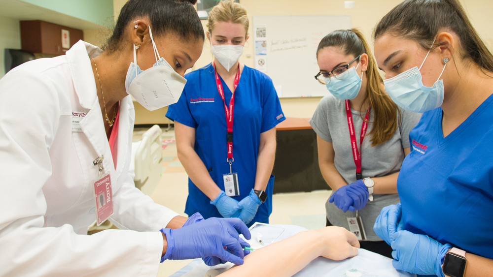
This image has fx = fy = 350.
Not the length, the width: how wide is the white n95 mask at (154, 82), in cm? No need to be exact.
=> 11 centimetres
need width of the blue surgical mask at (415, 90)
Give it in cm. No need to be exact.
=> 15 centimetres
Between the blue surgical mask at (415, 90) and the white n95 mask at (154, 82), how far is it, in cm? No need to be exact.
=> 56 centimetres
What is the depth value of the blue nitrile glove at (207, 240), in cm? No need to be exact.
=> 69 centimetres
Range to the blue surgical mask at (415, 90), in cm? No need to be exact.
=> 72 centimetres
